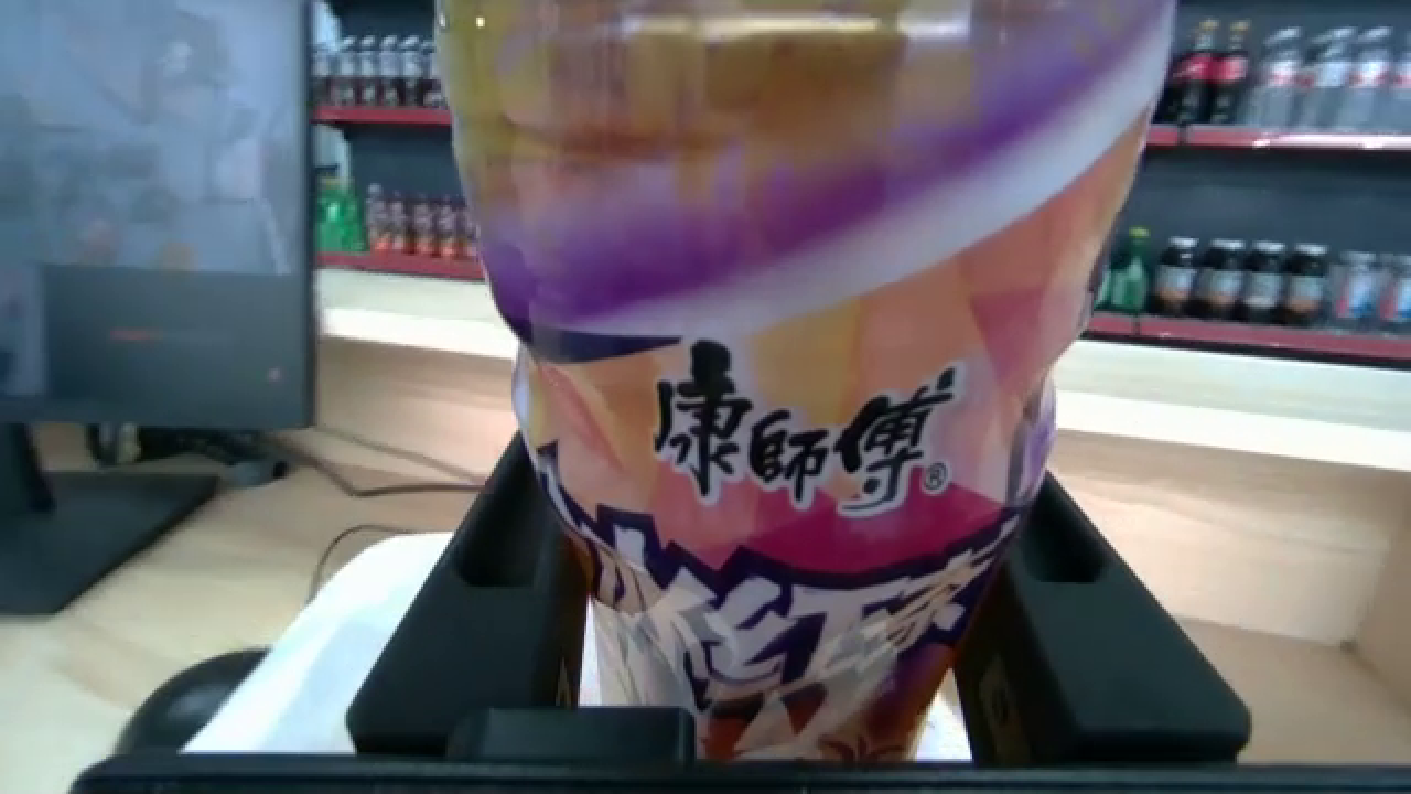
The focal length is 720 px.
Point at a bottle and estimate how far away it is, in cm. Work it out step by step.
Location: (1178, 256)
Endpoints: (1169, 313), (1182, 237)
Size in the image = √((1182 − 1169)² + (313 − 237)²) = 77 px
True size ≈ 19.2 cm
Depth = focal length × true size / size in the image = 720 × 19.2 / 77 = 179.5 cm
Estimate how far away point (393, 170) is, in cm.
202.4
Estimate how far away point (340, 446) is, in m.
0.65
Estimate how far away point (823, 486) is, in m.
0.07
